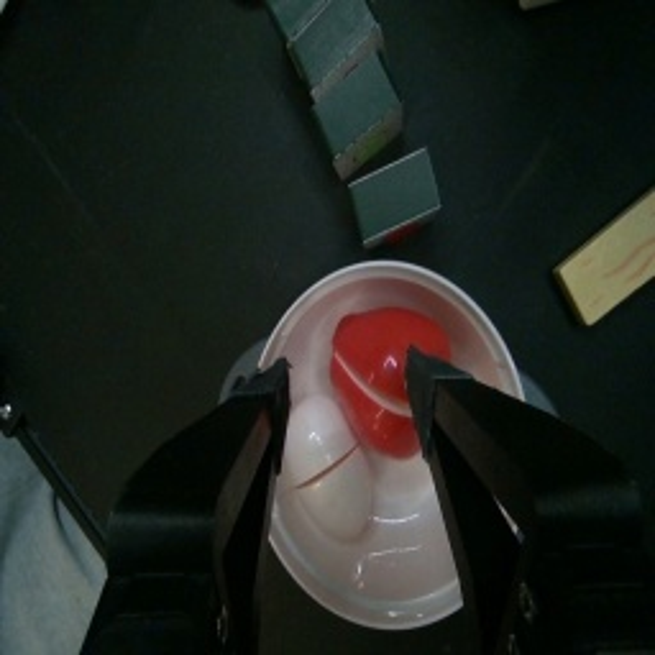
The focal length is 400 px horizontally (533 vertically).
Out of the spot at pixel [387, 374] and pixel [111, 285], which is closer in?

The spot at pixel [387, 374]

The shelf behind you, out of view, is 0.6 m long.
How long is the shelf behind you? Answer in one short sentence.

The shelf behind you is 0.6 m long.

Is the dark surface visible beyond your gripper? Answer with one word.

Yes

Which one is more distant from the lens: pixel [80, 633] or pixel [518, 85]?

Pixel [80, 633]

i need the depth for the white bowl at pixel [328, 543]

189 millimeters

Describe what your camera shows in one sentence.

Your black gripper is over a white bowl holding a red toy-like object and a white egg-shaped one, with a row of grey-green blocks and a piece of light wood on a dark surface nearby.

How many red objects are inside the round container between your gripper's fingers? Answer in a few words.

Just one.

